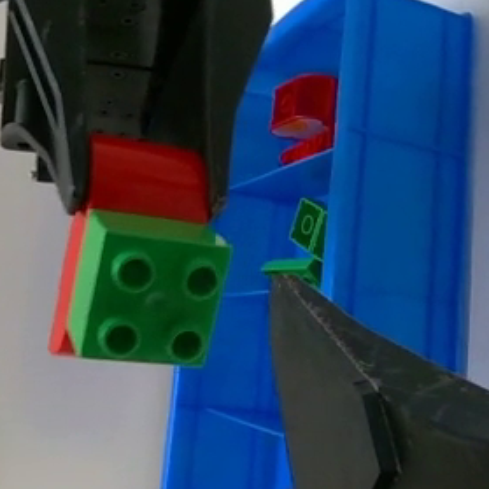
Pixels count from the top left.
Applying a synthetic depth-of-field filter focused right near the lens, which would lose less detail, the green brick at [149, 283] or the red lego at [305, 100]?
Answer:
The green brick.
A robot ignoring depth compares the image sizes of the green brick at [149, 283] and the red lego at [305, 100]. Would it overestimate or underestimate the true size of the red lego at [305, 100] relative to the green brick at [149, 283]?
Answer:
Underestimate.
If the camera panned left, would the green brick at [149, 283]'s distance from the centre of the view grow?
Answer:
No.
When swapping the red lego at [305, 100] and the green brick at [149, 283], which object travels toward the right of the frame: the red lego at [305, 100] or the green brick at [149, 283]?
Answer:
The green brick.
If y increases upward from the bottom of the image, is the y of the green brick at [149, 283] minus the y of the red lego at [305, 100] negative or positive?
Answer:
Negative.
